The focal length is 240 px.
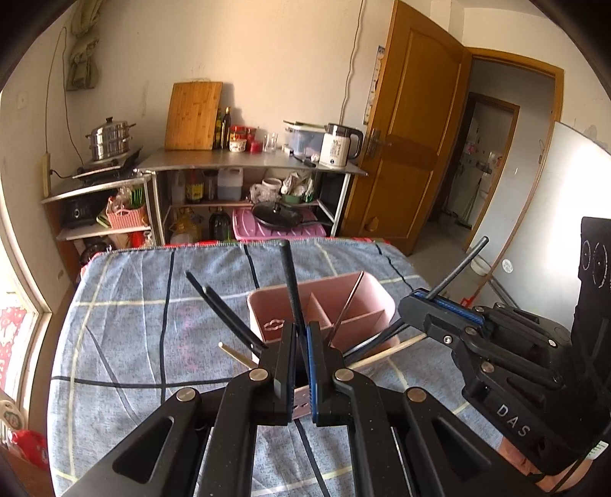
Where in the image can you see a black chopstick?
[289, 279]

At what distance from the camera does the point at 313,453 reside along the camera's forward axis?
0.702 feet

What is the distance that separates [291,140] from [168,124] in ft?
2.546

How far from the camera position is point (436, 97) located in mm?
1068

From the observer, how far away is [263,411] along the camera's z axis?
0.068 m

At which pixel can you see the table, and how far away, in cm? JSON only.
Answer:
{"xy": [126, 329], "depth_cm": 28.6}

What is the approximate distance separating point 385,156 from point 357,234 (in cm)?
59.5

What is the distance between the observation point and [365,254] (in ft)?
1.845

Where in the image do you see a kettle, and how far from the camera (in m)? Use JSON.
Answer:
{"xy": [338, 145], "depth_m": 1.080}

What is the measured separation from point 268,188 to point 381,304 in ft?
4.349

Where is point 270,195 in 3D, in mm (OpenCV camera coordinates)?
(-207, -456, 1430)

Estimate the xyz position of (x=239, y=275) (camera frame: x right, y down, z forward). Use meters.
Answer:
(-0.119, 0.014, 0.432)

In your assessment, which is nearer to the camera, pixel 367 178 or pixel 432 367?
pixel 432 367

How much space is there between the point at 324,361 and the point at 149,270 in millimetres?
439

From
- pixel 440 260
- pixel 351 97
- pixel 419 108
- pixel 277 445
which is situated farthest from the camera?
pixel 440 260

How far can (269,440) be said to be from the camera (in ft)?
0.721

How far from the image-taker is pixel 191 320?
1.089 ft

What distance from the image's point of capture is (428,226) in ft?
9.016

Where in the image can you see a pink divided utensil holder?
(341,301)

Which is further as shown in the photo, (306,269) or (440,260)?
(440,260)

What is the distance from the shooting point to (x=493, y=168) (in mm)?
2549

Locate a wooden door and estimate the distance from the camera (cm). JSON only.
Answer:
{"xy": [405, 126], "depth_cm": 117.9}

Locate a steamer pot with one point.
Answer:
(109, 140)
